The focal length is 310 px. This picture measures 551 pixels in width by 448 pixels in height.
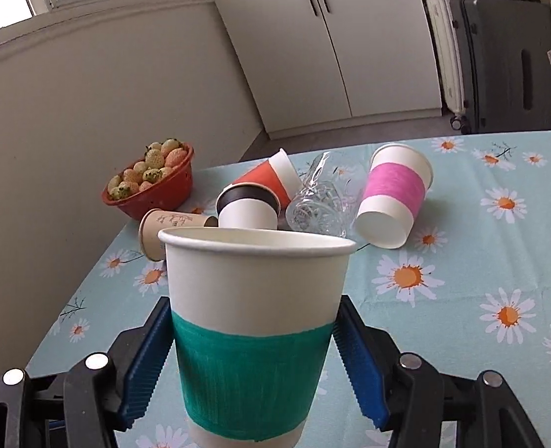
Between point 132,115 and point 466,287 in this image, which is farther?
point 132,115

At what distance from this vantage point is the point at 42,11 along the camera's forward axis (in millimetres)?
500

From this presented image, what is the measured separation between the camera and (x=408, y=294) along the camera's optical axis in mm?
243

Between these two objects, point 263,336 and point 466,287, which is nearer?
point 263,336

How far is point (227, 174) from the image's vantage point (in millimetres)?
535

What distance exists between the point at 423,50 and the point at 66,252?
1.651 m

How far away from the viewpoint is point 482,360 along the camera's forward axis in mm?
172

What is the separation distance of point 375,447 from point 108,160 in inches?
34.97

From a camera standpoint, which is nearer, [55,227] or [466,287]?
[466,287]

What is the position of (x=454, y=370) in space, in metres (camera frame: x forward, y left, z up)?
(0.177, -0.134, -0.106)

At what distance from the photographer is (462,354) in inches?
7.20

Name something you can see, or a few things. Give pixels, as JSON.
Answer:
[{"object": "green band", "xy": [252, 339]}]

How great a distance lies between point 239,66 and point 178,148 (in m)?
1.265

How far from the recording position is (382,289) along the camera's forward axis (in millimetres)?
257

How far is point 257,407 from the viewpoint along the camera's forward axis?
0.294ft

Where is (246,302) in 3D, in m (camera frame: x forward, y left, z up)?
(0.083, 0.008, -0.022)

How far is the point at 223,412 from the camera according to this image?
91 millimetres

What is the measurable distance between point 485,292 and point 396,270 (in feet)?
0.295
